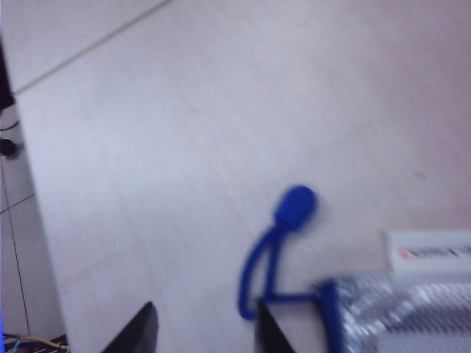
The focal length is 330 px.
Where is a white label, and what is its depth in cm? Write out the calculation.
Location: (416, 250)
Endpoints: (429, 231), (429, 272)
Apparent size = 272 - 231 = 41 px
Actual size ≈ 1.6 cm
Depth = focal length * actual size / apparent size = 330 * 1.6 / 41 = 12.9 cm
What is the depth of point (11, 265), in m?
0.900
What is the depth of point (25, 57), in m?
0.231
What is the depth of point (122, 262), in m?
0.168
